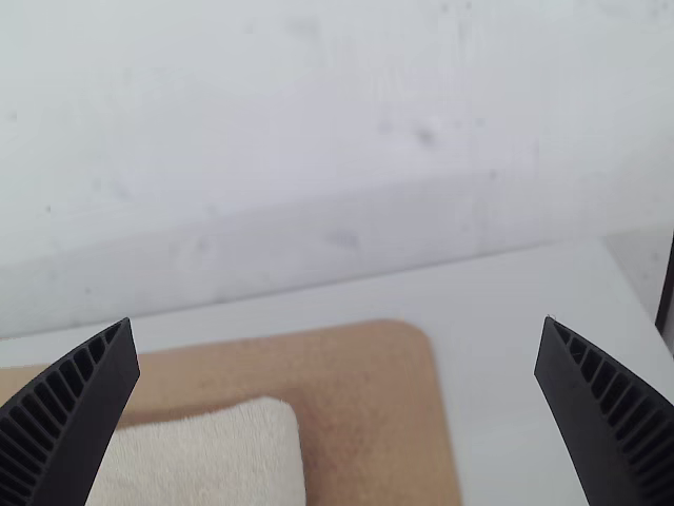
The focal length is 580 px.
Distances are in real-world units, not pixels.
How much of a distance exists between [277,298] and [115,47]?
386 mm

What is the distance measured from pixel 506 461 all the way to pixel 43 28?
0.687 metres

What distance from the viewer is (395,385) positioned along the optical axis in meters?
0.401

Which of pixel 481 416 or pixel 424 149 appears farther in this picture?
pixel 424 149

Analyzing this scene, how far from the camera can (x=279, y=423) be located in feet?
1.233

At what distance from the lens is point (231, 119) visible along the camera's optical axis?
27.07 inches

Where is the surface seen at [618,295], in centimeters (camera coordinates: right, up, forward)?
(22.5, -2.4, 42.8)

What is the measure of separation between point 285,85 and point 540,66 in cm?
32.1

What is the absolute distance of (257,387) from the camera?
420mm

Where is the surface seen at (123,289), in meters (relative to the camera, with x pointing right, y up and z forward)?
(-0.340, -0.036, 0.839)

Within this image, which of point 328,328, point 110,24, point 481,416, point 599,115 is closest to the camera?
point 481,416

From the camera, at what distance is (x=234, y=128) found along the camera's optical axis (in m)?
0.696

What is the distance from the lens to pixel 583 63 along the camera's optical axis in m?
0.655

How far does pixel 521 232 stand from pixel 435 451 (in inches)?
20.78

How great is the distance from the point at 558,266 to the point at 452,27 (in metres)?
0.328

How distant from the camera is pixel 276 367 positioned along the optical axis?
434 millimetres

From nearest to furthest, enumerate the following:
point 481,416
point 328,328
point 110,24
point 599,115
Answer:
point 481,416 → point 328,328 → point 110,24 → point 599,115

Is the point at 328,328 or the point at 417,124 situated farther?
the point at 417,124

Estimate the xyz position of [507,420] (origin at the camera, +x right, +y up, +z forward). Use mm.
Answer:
(108, -102, 361)

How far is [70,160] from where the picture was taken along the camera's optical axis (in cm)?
70.2

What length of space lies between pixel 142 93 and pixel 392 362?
468mm

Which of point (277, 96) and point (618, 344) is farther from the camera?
point (277, 96)

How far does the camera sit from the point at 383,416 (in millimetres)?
381
